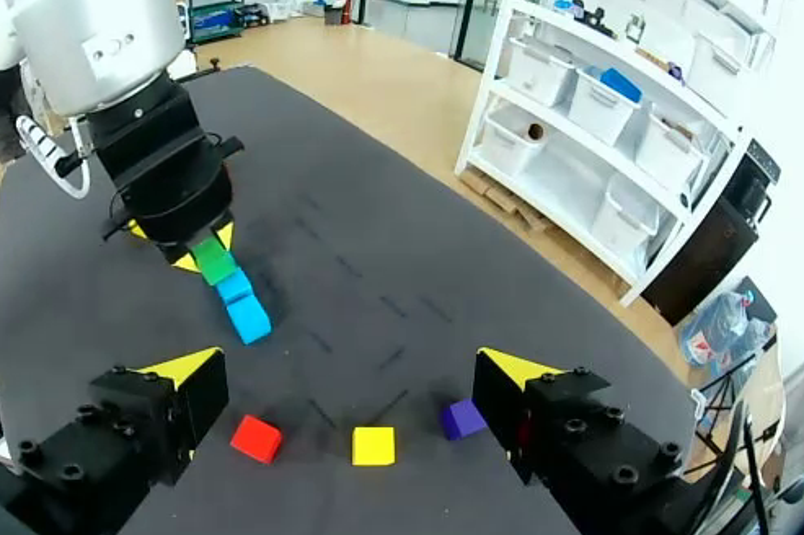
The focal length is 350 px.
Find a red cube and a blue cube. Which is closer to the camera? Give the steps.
Red cube: pixel (256, 439), depth: about 22.3 cm
Blue cube: pixel (248, 317), depth: about 29.9 cm
Depths: 22.3 < 29.9
Closer to the camera: red cube
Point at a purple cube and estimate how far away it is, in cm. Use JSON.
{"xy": [462, 420], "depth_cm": 24.8}
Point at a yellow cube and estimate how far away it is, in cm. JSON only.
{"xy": [372, 441], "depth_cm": 23.3}
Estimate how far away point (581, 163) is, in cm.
159.7
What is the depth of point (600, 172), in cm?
151.3
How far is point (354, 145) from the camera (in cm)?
55.4
